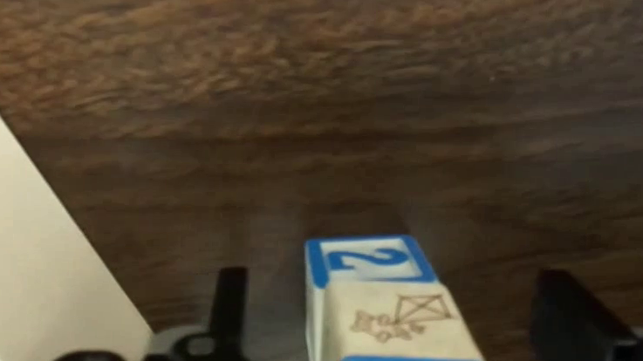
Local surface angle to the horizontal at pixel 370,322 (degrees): 88
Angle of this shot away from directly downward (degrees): 20
